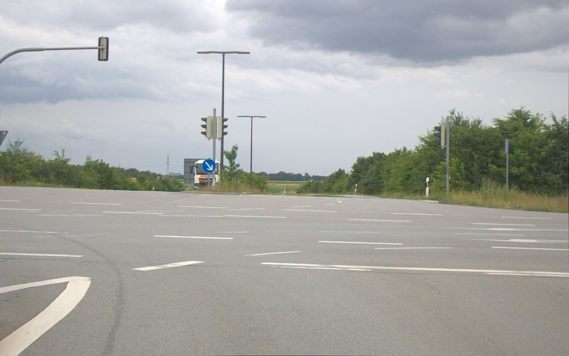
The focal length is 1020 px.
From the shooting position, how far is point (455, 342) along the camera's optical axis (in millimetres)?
8627

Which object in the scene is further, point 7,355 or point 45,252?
point 45,252

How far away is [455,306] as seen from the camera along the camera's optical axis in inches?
430

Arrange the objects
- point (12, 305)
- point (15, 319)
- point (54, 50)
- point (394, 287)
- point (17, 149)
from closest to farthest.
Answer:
point (15, 319)
point (12, 305)
point (394, 287)
point (54, 50)
point (17, 149)

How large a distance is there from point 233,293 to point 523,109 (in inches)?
1620

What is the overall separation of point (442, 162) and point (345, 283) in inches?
1675

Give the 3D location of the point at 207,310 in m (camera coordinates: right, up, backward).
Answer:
(-0.75, -1.33, -10.01)

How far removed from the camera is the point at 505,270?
46.6 feet

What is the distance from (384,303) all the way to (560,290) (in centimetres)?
268

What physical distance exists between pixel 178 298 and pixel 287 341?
98.0 inches

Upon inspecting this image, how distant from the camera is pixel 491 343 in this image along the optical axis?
8.63 m

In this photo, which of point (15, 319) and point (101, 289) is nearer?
point (15, 319)

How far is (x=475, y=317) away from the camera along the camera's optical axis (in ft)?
33.0

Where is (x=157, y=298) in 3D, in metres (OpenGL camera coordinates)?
(-1.32, -1.29, -10.68)

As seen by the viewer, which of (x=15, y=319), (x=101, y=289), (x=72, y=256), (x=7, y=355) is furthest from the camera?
(x=72, y=256)

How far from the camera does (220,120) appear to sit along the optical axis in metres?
44.0

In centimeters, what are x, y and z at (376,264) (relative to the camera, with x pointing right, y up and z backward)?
(134, -128, -1453)

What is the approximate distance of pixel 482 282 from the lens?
507 inches

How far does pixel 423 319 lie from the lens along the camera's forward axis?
9.96 meters

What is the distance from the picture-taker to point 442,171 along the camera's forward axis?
54.1 meters

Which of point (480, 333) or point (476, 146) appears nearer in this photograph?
point (480, 333)

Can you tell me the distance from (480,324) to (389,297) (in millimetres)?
1826

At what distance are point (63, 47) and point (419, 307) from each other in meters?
35.8
